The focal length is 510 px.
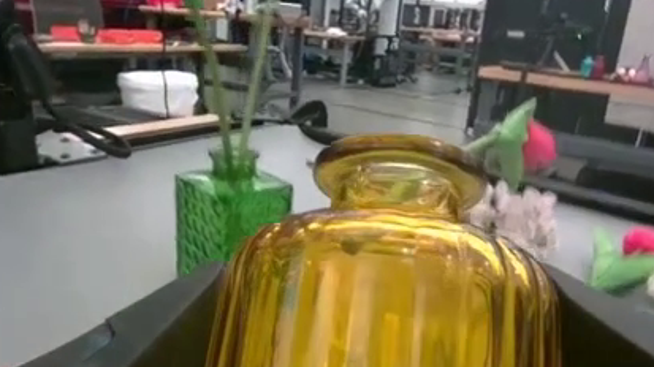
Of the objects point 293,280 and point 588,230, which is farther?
point 588,230

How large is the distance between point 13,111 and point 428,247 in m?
0.453

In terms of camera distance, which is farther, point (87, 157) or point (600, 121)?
point (600, 121)

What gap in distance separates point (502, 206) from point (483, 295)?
0.343m

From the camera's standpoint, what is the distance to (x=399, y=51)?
16.307ft

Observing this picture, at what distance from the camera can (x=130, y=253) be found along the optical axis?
0.345 meters

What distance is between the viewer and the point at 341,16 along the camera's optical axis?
16.949ft

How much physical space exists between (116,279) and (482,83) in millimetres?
2643

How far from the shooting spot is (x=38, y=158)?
46.3 centimetres

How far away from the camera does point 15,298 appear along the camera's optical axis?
285 mm

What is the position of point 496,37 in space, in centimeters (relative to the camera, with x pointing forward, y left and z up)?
(312.1, -103.6, 89.4)

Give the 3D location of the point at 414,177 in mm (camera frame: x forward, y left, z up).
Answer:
(93, -16, 1)

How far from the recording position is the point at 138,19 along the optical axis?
3980 mm

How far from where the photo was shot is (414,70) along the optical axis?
496.2 cm

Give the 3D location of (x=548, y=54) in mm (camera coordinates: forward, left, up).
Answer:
(2857, -1245, 723)

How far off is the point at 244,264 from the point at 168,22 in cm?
407.7

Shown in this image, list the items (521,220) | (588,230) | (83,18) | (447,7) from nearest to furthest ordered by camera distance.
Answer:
(521,220) < (588,230) < (83,18) < (447,7)

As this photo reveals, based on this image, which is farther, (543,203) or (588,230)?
(588,230)

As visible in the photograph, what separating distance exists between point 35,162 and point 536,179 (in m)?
0.494

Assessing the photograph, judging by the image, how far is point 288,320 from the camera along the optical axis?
0.074 m

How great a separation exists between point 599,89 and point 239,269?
269.0cm

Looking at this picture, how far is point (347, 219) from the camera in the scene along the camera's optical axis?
3.18 inches

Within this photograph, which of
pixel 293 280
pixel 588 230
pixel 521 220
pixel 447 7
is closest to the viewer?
pixel 293 280
